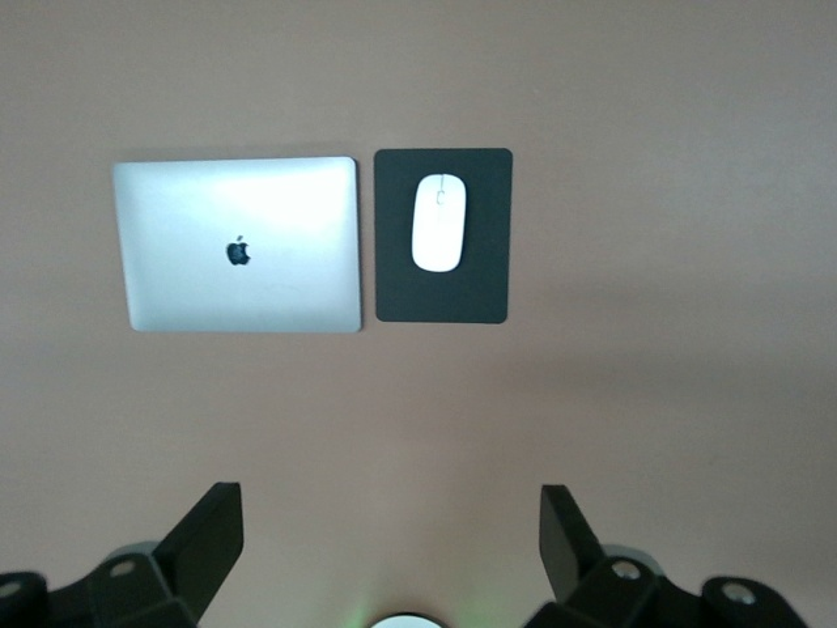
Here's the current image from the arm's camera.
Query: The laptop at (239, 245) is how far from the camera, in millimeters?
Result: about 622 mm
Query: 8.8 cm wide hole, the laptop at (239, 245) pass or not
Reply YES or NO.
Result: NO
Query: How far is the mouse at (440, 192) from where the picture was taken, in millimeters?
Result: about 589 mm
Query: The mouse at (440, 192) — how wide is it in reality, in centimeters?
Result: about 6.0 cm
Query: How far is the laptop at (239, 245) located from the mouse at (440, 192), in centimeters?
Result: about 25.3 cm
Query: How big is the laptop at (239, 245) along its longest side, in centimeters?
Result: about 30.2 cm
